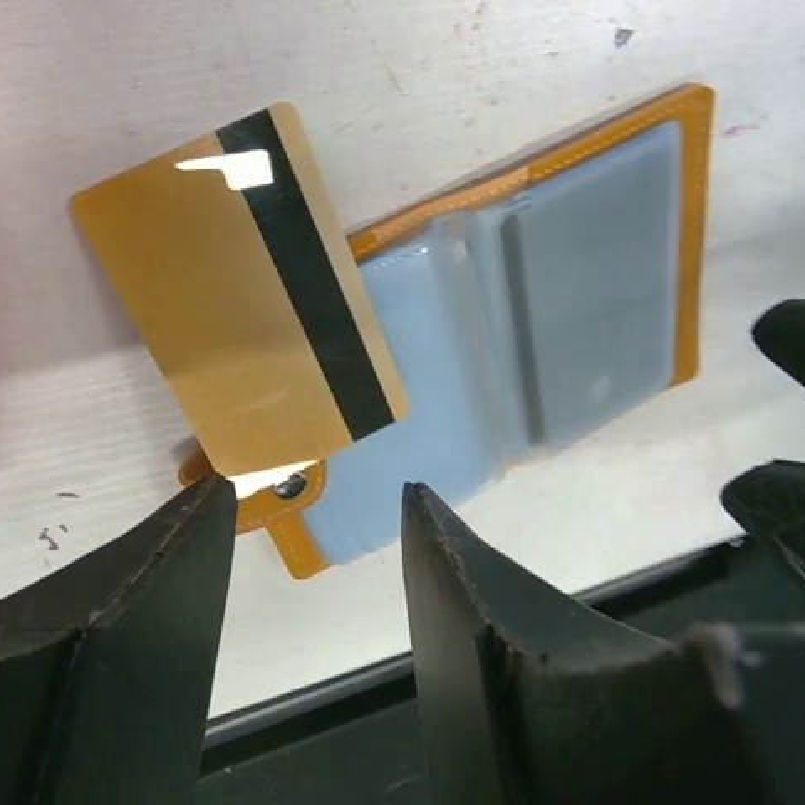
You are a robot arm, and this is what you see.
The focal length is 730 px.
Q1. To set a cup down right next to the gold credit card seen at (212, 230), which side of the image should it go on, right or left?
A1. left

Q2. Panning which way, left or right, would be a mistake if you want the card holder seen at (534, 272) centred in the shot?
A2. left

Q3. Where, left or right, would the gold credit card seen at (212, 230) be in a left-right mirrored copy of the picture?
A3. right

